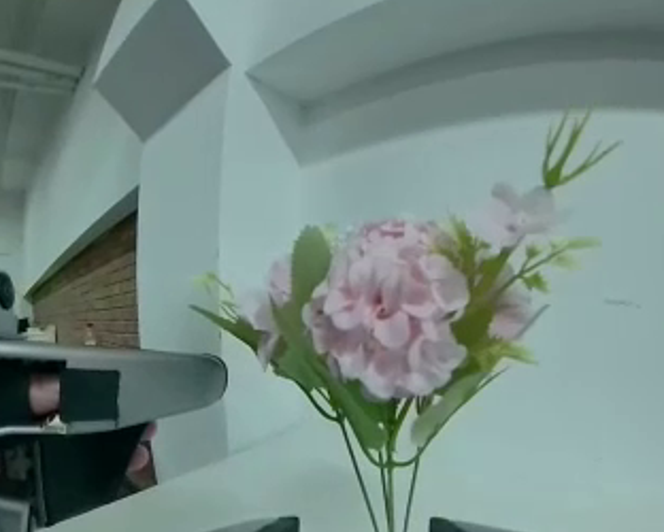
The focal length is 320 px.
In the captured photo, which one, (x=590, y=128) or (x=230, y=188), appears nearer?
(x=590, y=128)

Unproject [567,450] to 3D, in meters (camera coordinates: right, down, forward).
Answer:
(0.329, 0.235, 0.324)

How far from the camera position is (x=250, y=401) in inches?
20.93

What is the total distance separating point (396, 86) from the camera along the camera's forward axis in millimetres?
566

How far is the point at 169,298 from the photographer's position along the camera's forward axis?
626mm

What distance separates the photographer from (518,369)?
0.394 m

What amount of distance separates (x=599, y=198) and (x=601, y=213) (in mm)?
21

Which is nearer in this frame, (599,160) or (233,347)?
(599,160)

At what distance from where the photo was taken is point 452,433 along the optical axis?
17.16 inches

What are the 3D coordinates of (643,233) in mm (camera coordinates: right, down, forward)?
(391, -73, 319)

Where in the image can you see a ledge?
(643,39)

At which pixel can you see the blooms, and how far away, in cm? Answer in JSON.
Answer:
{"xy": [399, 305], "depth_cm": 8.3}

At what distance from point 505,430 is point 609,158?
415 mm

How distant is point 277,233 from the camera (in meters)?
0.624

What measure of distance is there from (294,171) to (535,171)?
0.436m

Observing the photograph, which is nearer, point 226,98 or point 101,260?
point 226,98

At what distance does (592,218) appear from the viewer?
1.192ft

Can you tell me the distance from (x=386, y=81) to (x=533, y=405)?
0.593 metres

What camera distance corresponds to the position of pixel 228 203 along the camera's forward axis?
0.554 metres
